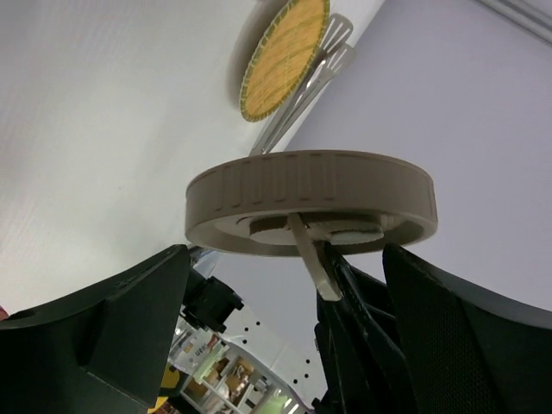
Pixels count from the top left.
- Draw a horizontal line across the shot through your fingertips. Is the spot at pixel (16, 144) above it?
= yes
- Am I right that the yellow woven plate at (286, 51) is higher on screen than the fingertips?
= yes
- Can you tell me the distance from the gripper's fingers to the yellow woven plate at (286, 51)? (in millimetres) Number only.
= 362
